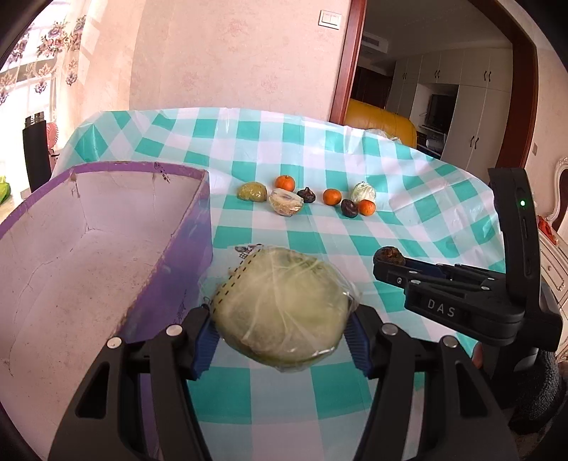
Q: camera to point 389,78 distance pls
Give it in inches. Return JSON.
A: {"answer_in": 130.2}
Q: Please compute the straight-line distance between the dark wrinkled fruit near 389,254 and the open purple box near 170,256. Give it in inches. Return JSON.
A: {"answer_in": 7.5}
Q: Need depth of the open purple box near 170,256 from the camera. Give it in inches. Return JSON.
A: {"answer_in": 5.0}
